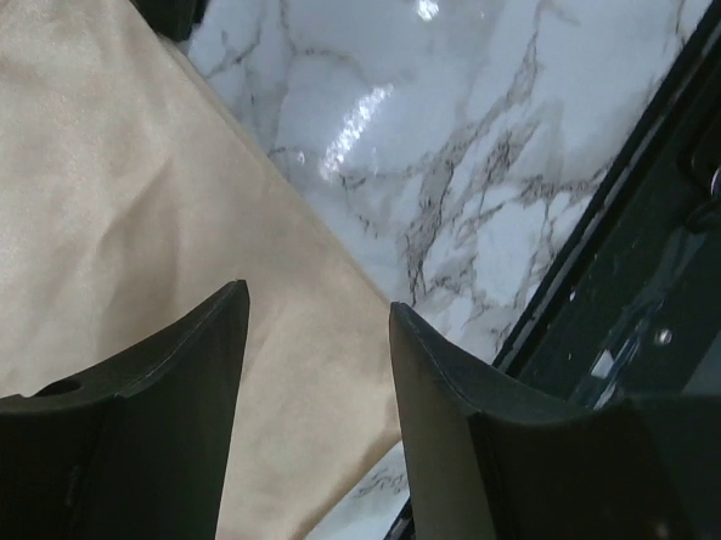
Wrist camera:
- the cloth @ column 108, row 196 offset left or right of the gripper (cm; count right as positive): -8.1
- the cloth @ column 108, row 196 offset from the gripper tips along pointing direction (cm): 5.3
